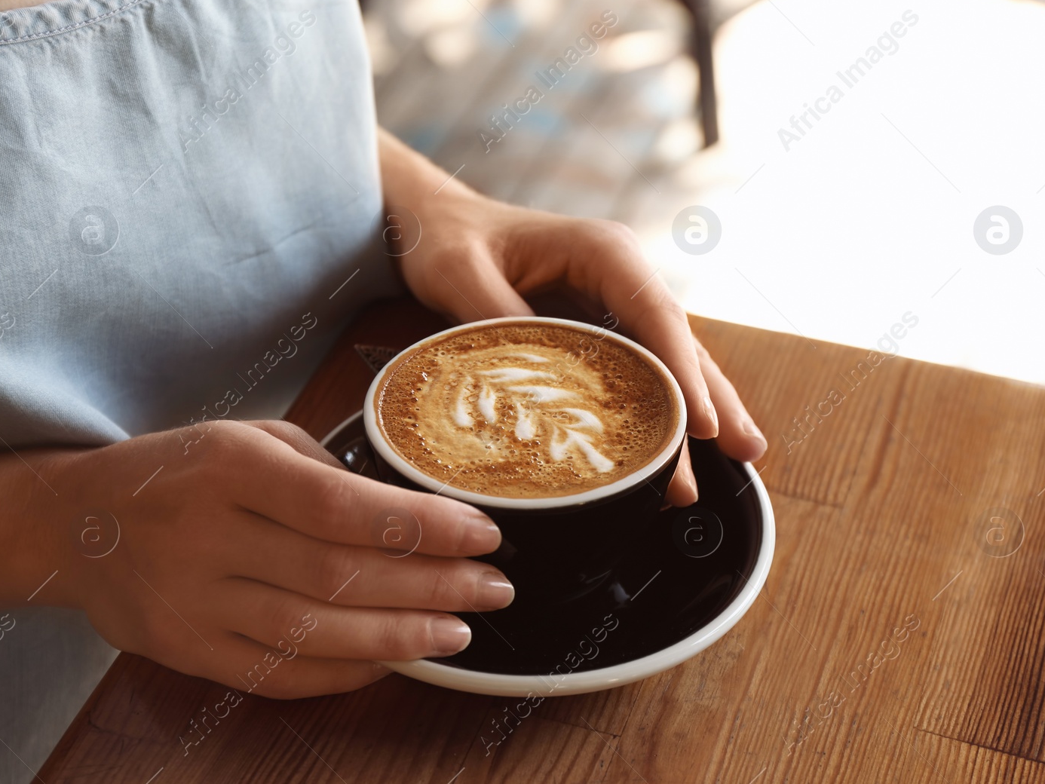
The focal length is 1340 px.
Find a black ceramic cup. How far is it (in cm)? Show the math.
Pixel: (550, 522)
Opposite edges: (363, 409), (637, 534)
Span in the image = √((637 − 363)² + (534 − 409)²) = 301 px
Physical span ≈ 9.3 cm
Depth = focal length × physical span ÷ span in the image = 1340 × 9.3 ÷ 301 = 41.4 cm
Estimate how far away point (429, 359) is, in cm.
46.4
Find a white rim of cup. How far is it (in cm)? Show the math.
Pixel: (514, 500)
Opposite edges: (363, 421), (683, 428)
Span in the image = √((683 − 363)² + (428 − 421)²) = 320 px
Physical span ≈ 9.8 cm
Depth = focal length × physical span ÷ span in the image = 1340 × 9.8 ÷ 320 = 41.0 cm
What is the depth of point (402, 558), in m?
0.401
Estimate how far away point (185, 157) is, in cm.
50.4
